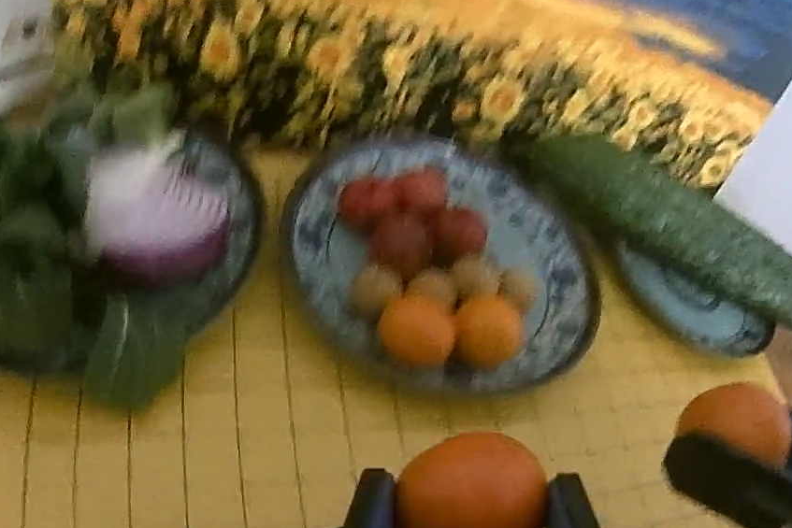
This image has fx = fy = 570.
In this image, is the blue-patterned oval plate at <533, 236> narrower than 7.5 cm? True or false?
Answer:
False.
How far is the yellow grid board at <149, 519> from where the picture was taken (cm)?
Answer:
19.1 cm.
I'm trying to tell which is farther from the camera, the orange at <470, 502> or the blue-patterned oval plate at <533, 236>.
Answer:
The blue-patterned oval plate.
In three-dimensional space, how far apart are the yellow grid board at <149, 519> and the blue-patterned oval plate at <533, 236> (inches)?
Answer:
10.3 in.
